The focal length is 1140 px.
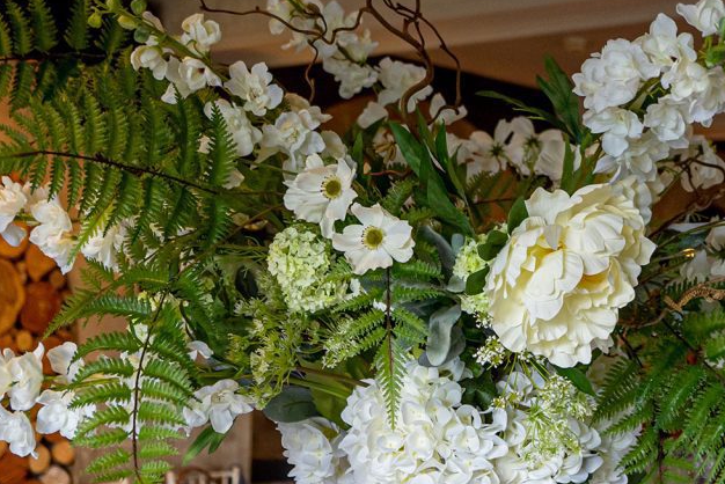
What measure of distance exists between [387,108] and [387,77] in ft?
0.21

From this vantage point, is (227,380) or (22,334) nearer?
(227,380)

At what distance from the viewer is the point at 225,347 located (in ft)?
2.85

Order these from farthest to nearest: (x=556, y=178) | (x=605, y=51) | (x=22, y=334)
1. (x=22, y=334)
2. (x=556, y=178)
3. (x=605, y=51)

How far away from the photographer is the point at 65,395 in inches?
33.8

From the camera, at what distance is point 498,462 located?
34.7 inches

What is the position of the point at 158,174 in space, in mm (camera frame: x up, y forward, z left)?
(47, 794, 142)

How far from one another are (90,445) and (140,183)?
0.18m

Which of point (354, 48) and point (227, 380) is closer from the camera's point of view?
point (227, 380)

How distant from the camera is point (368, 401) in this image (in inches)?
34.3

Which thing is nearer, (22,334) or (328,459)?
(328,459)

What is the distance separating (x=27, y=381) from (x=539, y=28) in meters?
4.50

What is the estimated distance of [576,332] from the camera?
0.76m

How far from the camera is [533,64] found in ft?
23.7

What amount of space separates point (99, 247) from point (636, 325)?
422mm

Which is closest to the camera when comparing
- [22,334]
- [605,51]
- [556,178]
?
[605,51]

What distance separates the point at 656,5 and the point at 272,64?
75.7 inches

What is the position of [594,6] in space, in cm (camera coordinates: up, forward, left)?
(96, 471, -95)

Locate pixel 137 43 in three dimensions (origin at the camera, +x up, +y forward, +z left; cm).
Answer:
(17, 98, 19)

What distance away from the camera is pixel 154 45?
882 mm

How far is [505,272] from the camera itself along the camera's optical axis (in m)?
0.75

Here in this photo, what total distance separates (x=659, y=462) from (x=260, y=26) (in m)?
4.66

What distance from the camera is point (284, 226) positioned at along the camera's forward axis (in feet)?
2.95
